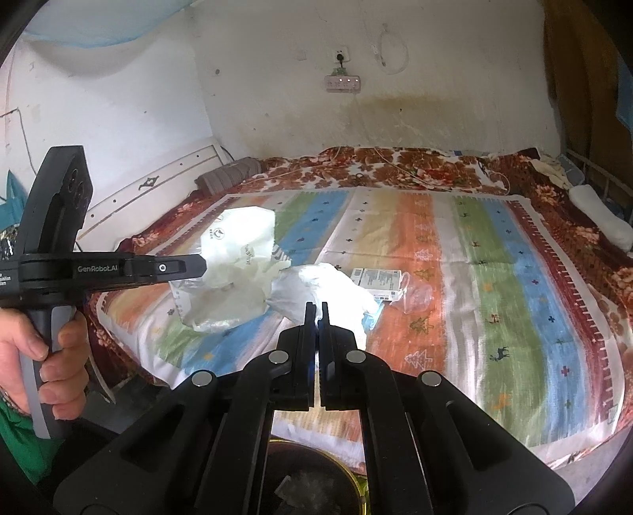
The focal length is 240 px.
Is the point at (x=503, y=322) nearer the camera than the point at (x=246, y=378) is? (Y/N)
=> N
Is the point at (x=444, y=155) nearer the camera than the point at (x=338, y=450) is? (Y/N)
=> N
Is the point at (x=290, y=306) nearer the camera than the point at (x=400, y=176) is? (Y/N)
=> Y
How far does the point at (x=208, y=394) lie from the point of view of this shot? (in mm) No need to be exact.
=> 59
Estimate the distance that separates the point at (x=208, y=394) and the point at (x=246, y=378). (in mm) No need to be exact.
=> 13
